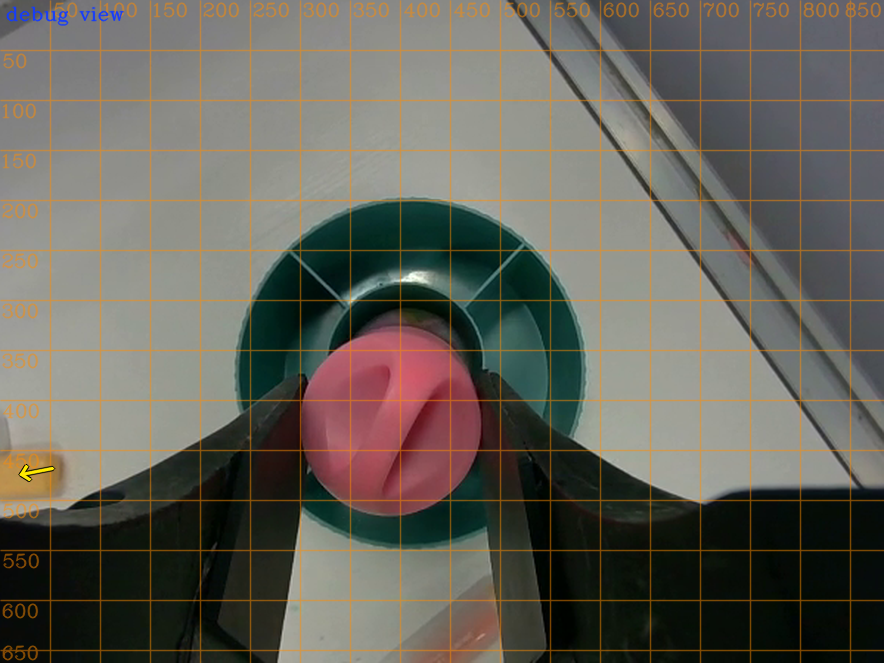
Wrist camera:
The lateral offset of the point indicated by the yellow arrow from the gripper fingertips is 21 cm to the left.
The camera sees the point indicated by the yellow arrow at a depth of 32 cm.
